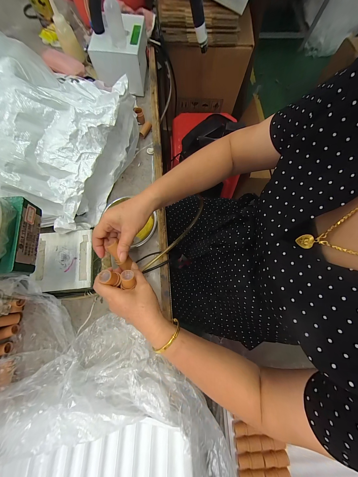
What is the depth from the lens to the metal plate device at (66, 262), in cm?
37.9
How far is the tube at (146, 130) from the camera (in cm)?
49.8
